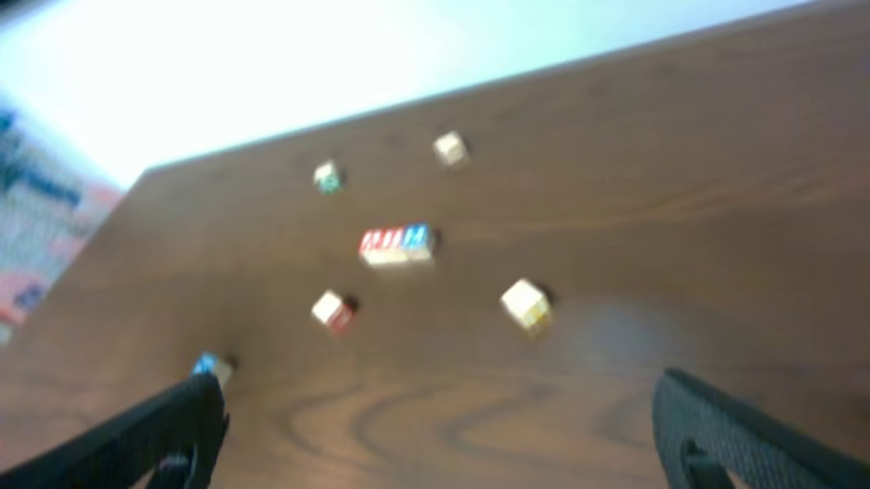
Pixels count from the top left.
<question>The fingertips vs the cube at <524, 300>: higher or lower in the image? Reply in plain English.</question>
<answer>The fingertips are lower in the image.</answer>
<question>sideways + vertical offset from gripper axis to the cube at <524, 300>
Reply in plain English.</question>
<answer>The gripper should go 0.087 m to the right and 0.155 m down.</answer>
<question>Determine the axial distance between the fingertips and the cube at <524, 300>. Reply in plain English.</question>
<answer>0.291 m along the approach axis.</answer>
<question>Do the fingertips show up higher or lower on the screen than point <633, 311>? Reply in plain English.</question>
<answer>The fingertips are lower in the image.</answer>
